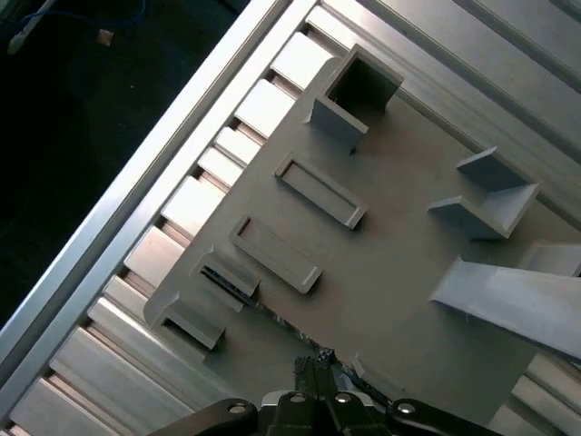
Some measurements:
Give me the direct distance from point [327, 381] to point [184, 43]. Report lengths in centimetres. 118.3
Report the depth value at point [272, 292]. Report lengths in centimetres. 22.3
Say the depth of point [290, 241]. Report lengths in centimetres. 22.4
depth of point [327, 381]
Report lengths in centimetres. 13.1
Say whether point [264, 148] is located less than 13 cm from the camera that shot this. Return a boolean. false
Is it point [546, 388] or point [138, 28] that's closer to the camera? point [546, 388]
